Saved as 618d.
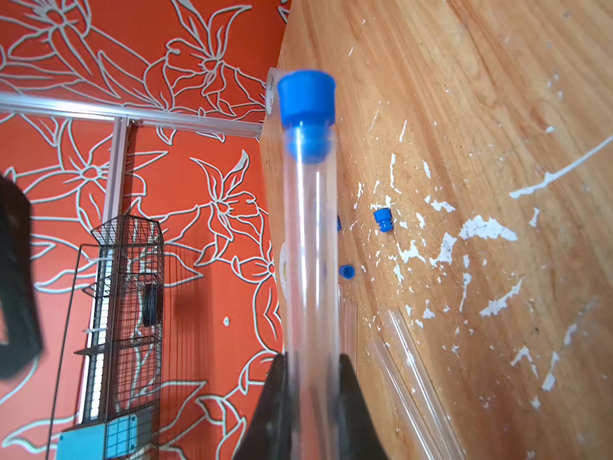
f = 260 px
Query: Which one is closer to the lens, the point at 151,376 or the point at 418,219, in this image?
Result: The point at 418,219.
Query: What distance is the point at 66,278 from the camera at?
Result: 24.0 inches.
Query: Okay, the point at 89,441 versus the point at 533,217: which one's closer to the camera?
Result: The point at 533,217.
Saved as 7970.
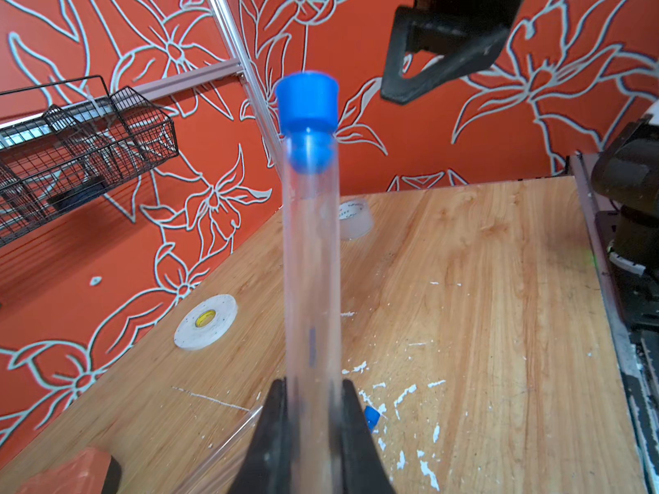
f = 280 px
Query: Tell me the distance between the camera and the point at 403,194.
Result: 26.5 inches.
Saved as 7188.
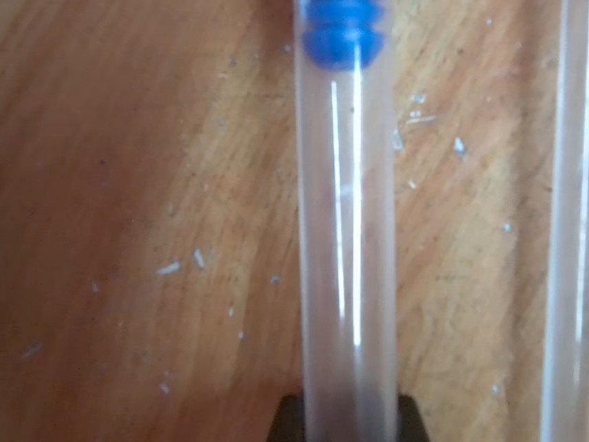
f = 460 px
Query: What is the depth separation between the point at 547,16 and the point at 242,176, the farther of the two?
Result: 0.9 inches.
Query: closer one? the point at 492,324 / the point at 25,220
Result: The point at 492,324.
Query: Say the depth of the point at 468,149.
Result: 3.4 inches.
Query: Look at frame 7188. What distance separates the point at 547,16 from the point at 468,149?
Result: 1.1 inches.
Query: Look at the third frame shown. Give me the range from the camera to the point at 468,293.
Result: 3.6 inches.
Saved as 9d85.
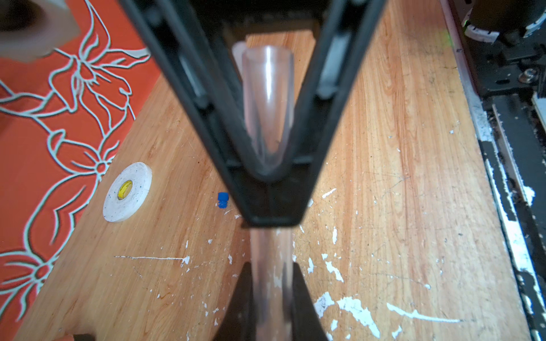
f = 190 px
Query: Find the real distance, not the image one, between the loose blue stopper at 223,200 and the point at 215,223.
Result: 1.4 inches.
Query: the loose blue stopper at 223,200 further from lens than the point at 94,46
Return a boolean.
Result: False
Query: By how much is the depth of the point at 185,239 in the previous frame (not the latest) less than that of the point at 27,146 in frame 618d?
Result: 22.8 inches.
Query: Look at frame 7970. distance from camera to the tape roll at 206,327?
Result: 19.8 inches.
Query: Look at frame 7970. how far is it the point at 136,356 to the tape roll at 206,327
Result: 6.2 inches.
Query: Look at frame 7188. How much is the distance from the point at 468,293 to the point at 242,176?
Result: 2.0 inches.
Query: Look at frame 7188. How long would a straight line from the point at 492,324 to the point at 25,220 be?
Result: 4.0 inches.
